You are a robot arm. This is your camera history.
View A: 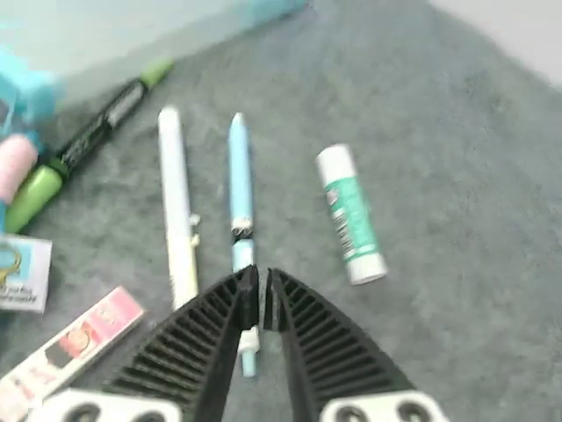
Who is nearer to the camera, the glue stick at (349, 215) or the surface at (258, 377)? The surface at (258, 377)
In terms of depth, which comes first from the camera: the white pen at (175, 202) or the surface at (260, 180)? The white pen at (175, 202)
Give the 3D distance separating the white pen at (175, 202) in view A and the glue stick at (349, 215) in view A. ~97 millimeters
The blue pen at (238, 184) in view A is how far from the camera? ~219 millimeters
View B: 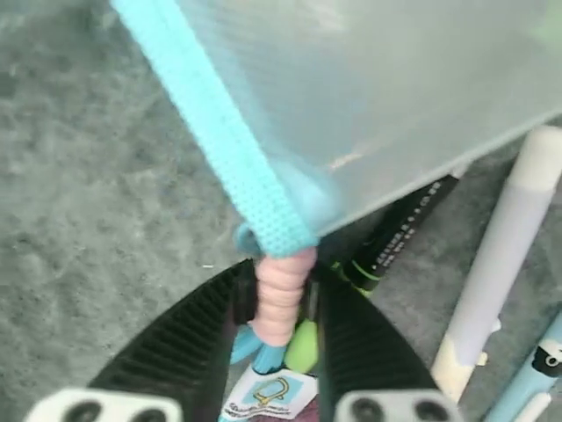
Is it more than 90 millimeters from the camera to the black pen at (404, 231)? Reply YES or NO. YES
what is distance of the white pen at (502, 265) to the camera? ~118 millimeters
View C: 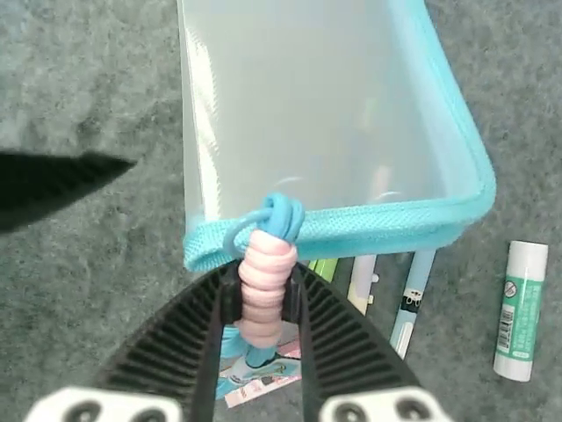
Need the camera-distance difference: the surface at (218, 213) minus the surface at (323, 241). ~54 millimeters
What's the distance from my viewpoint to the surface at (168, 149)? ~230 millimeters
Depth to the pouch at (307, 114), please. ~237 millimeters
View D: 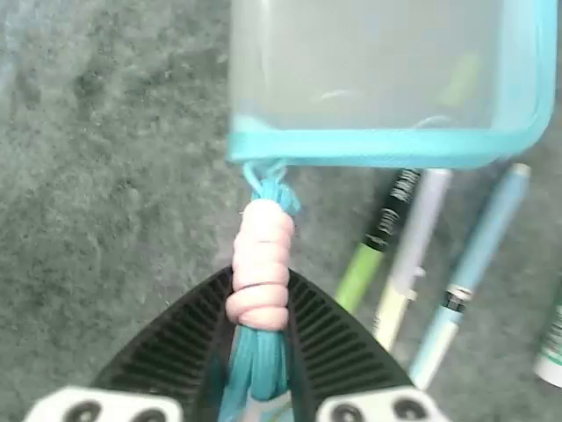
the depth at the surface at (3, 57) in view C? ~222 millimeters
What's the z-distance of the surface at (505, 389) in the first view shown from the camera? ~231 millimeters
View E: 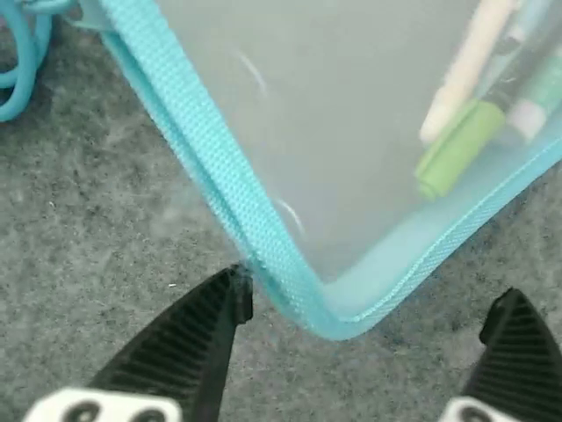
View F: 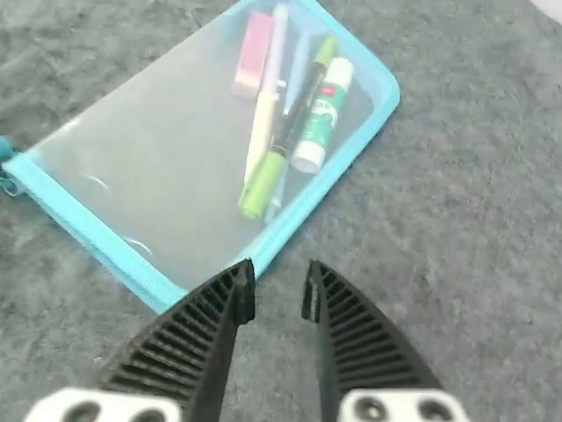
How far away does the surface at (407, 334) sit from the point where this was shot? ~238 millimeters
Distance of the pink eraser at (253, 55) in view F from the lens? ~274 millimeters
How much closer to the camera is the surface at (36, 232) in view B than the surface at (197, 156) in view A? 100 millimeters
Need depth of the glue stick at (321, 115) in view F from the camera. ~273 millimeters
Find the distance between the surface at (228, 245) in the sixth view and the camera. ~227 millimeters
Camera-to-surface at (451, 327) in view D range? ~210 millimeters
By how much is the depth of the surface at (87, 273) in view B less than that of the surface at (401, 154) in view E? 52 millimeters
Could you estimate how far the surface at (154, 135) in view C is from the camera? ~230 millimeters
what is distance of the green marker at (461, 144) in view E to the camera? ~186 millimeters
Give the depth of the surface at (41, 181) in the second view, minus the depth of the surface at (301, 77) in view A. -162 millimeters
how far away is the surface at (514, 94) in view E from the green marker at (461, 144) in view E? ~33 millimeters
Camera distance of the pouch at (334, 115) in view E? ~178 millimeters
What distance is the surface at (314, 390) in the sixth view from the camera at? ~214 millimeters
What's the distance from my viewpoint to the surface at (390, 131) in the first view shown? ~288 millimeters
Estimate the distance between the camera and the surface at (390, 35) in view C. ~243 millimeters
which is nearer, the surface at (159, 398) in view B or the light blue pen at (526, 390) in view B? The surface at (159, 398) in view B
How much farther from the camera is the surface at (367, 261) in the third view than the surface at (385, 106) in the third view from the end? 52 millimeters
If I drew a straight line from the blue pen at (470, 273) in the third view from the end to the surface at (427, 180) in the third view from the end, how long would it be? ~54 millimeters
